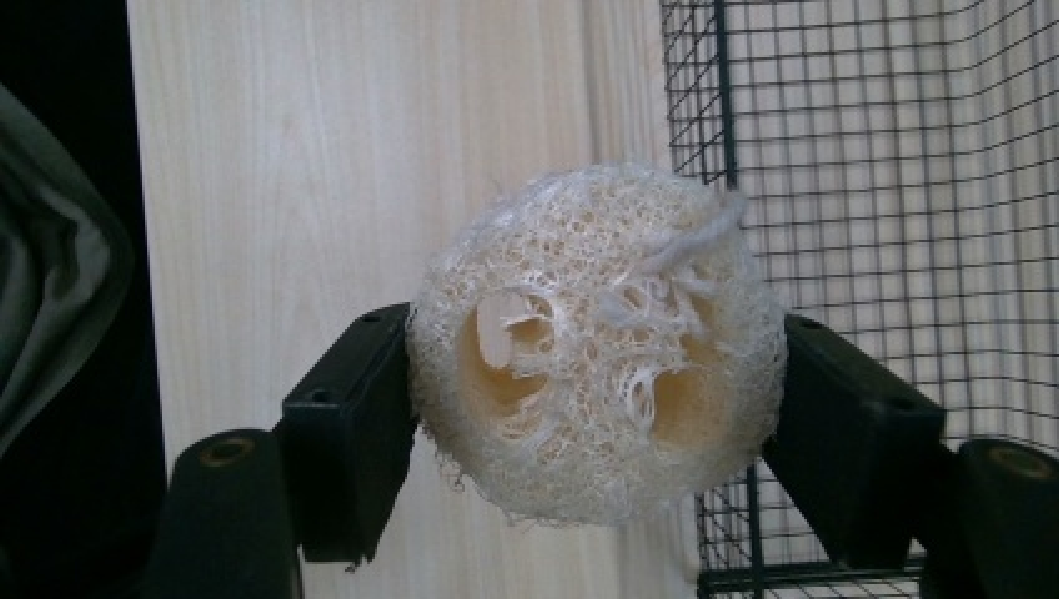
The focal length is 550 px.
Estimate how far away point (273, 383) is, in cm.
25.3
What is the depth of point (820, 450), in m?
0.07
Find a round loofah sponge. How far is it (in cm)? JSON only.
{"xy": [598, 278], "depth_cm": 6.9}
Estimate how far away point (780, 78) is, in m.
0.25
